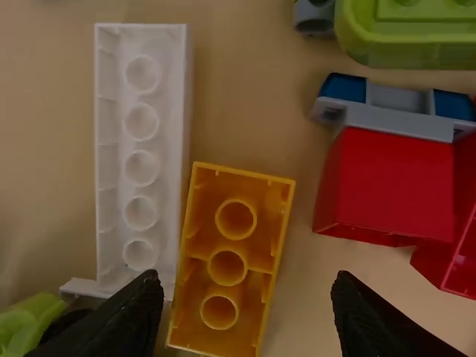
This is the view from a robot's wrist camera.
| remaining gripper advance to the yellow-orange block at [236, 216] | 0.015 meters |
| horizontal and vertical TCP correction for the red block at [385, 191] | right by 0.040 meters, up by 0.034 meters |
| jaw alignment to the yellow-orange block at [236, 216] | left by 0.003 meters, up by 0.018 meters |
